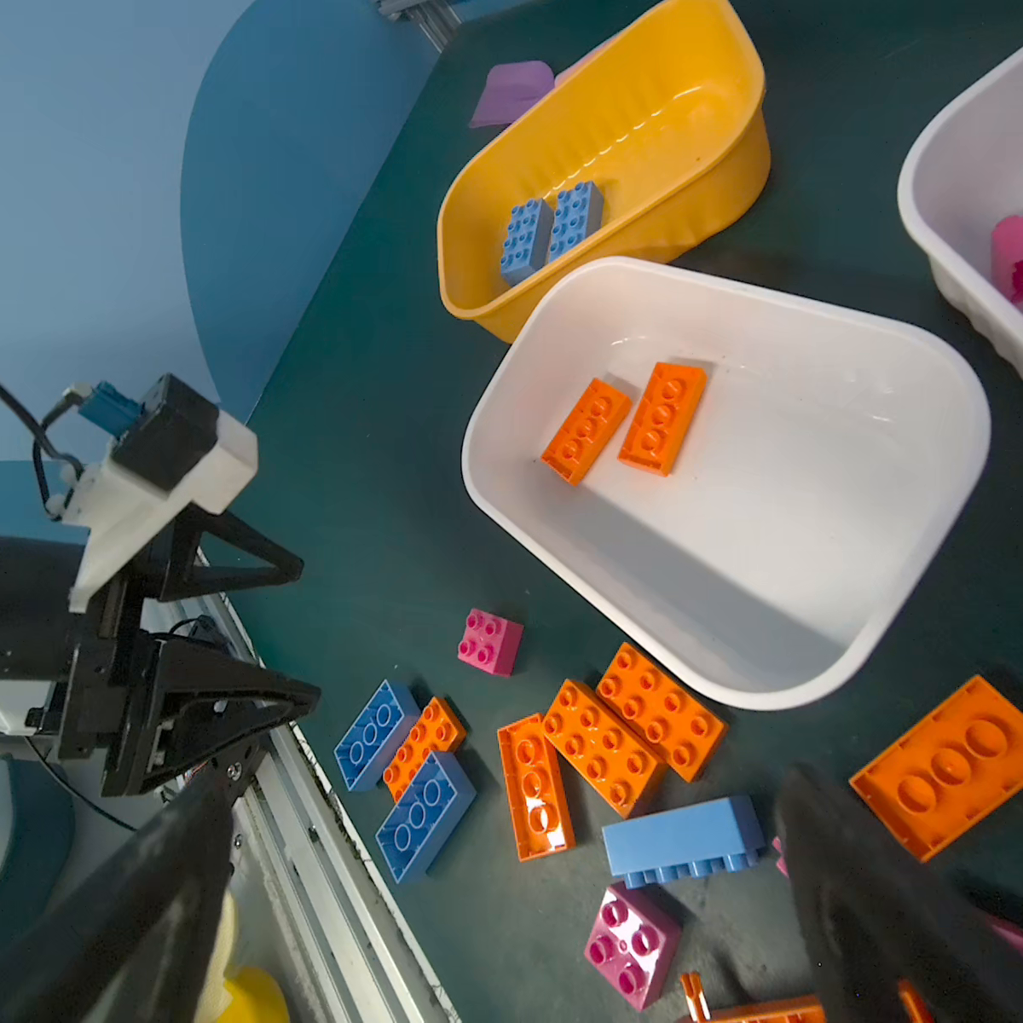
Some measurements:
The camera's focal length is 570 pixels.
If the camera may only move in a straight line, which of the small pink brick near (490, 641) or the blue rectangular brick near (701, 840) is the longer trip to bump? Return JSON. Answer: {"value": "the small pink brick"}
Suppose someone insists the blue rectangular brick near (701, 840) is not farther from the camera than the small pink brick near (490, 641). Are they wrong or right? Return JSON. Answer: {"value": "right"}
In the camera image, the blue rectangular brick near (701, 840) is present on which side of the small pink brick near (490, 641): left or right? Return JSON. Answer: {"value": "right"}
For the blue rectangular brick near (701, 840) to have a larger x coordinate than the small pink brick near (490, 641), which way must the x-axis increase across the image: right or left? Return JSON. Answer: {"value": "right"}
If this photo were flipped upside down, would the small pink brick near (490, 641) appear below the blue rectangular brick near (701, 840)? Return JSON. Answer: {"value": "yes"}
